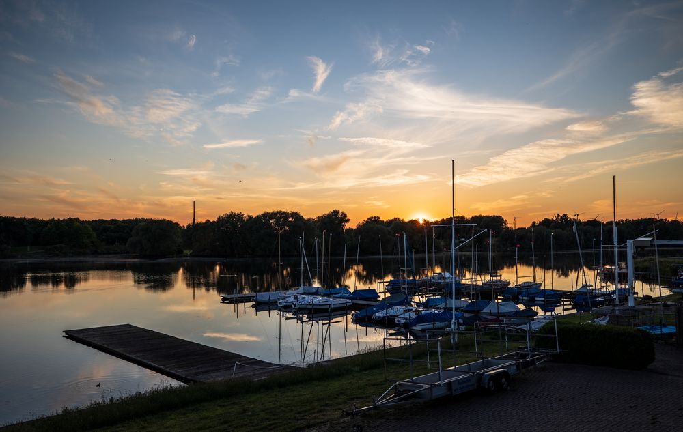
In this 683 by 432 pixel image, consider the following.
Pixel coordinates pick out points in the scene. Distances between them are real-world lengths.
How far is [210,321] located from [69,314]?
14.9 meters

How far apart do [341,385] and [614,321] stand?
14661mm

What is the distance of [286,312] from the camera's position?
4859cm

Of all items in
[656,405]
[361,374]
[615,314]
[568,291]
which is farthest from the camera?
[568,291]

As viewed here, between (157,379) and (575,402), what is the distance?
1798 cm

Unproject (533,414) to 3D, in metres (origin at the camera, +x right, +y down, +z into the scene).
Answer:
(4.58, 4.75, 11.78)

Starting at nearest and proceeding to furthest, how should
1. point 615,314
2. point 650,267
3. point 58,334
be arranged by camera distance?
point 615,314, point 58,334, point 650,267

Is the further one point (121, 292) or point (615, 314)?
point (121, 292)

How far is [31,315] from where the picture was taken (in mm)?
45094

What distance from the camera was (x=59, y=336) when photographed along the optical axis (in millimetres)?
35406

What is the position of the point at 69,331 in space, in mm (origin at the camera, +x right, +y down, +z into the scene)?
(-19218, 8150, 34781)

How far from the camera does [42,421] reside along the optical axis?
14633 millimetres

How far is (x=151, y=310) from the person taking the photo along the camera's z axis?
4850 centimetres

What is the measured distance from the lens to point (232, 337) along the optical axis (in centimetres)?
3556

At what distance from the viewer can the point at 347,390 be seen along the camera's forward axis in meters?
15.3

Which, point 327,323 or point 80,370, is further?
point 327,323

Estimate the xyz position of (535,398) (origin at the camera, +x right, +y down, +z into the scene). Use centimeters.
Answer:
(511, 483, 1300)

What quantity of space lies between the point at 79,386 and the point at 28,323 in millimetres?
23643

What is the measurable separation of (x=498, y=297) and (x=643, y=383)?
3695 cm

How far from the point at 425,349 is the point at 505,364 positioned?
8611mm

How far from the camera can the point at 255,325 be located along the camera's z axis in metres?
41.0

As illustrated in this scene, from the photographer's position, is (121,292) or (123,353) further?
(121,292)

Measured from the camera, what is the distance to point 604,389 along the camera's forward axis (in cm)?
1384
